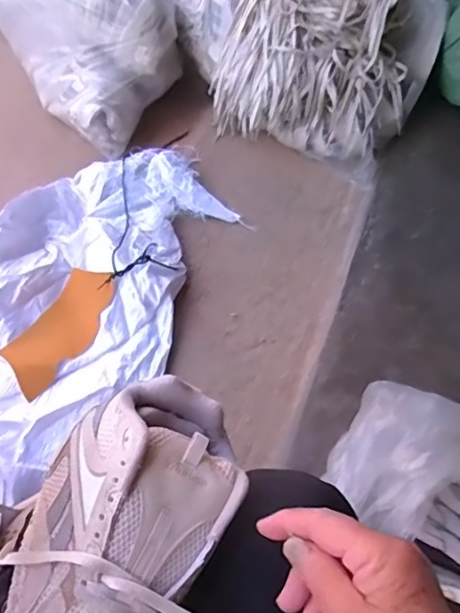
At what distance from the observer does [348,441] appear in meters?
0.717

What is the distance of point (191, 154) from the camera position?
3.798ft

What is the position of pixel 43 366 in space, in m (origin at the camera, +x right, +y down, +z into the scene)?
(-0.304, 0.099, 0.855)

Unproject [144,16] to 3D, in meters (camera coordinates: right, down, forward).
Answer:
(-0.164, -0.546, 1.055)

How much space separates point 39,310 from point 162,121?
1.929ft

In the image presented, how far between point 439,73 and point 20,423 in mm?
1124

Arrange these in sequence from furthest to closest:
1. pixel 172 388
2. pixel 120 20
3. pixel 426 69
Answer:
pixel 426 69 → pixel 120 20 → pixel 172 388

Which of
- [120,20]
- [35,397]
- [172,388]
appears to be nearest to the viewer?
[172,388]

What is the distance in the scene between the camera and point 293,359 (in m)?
0.917

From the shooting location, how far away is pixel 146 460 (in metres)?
0.339

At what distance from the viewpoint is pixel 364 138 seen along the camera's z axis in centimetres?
112.6

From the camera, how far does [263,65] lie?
107.2 cm

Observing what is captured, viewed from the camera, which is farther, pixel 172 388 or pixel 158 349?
pixel 158 349

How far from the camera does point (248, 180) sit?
1.182 m

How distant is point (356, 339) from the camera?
937 millimetres

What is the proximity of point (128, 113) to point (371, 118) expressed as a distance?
0.494m

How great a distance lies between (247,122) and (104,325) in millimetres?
531

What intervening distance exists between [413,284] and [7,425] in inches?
28.87

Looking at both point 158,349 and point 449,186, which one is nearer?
point 158,349

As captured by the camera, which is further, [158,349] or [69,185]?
[69,185]

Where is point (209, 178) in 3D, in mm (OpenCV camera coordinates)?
(-47, -277, 1203)

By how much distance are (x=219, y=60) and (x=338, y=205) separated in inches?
14.85

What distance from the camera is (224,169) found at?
3.945ft
